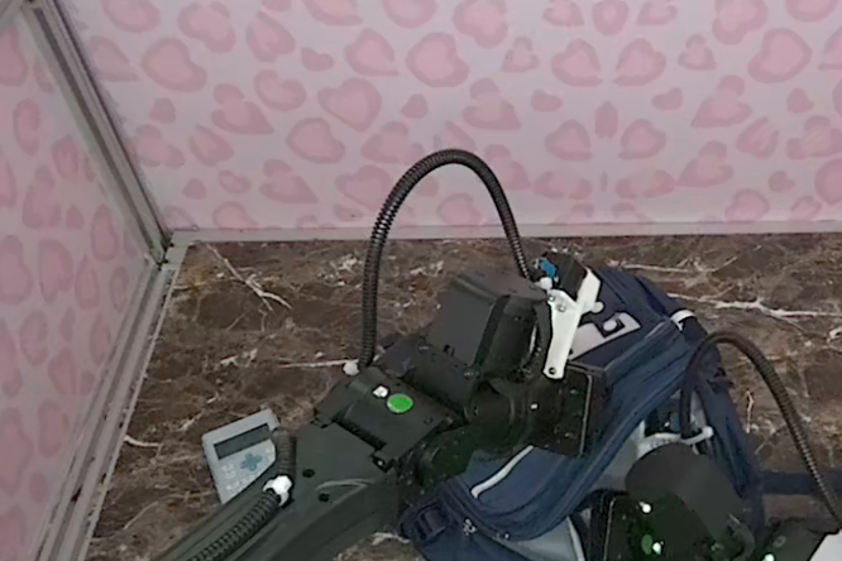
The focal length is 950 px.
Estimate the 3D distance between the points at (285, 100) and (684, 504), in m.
0.716
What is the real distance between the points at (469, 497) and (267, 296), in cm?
49.1
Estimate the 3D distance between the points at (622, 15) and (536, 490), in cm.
54.9
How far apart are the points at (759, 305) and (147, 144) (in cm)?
77.3
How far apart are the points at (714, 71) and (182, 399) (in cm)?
71.5
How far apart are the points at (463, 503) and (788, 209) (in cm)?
66.7
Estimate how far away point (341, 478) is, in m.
0.523
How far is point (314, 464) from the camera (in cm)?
52.9
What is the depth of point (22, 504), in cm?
99.5
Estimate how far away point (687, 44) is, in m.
1.069
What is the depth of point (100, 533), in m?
0.971
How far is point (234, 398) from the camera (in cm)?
107.2
